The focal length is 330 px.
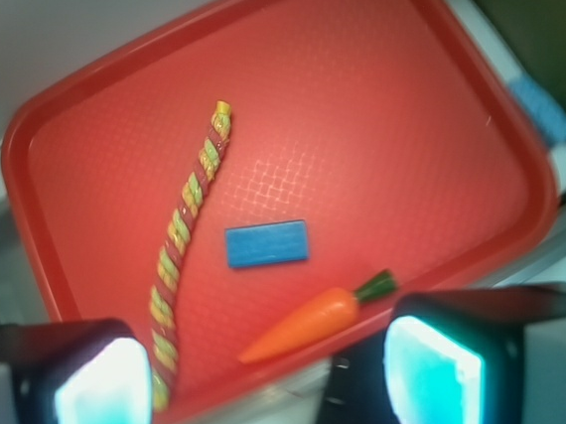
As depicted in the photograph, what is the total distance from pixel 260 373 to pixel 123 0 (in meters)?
0.312

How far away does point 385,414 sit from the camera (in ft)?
0.708

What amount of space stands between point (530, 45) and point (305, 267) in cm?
26.5

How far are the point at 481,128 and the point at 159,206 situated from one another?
0.881 feet

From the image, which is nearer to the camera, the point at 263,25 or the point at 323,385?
the point at 323,385

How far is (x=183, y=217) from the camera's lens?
0.249 metres

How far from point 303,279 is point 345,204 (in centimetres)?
6.7

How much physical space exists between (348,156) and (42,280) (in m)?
0.271

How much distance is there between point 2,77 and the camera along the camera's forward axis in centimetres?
25.5

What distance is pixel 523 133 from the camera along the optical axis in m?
0.249

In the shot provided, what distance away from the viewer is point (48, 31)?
0.799 ft

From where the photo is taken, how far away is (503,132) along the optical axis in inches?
10.19

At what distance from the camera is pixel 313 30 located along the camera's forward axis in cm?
28.3

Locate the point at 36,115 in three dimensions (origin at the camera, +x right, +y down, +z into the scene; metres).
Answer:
(-0.227, -0.090, 0.283)

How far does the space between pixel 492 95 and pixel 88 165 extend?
34.0 cm

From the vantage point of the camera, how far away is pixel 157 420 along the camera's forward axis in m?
0.232

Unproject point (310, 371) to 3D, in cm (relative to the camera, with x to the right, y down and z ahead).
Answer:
(2.0, 11.8, 23.6)

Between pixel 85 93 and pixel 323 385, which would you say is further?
pixel 85 93

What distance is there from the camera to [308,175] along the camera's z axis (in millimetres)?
264

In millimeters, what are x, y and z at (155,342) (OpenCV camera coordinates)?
(-97, 99, 241)
